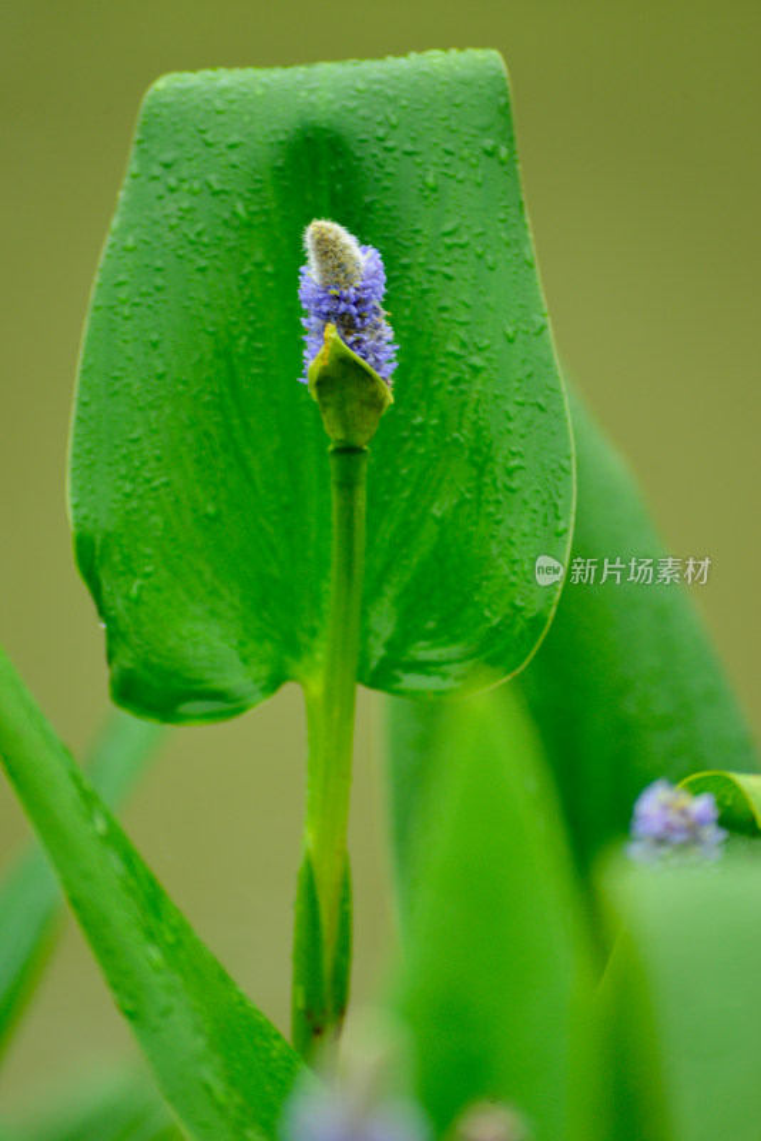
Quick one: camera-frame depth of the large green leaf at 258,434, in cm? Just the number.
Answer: 42.6
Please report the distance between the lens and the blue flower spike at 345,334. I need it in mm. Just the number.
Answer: 362
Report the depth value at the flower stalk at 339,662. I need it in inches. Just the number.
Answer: 14.8
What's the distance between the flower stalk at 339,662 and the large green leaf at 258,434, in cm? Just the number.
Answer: 7.6
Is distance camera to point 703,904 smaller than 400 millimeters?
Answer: yes
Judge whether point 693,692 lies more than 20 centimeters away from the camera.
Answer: yes
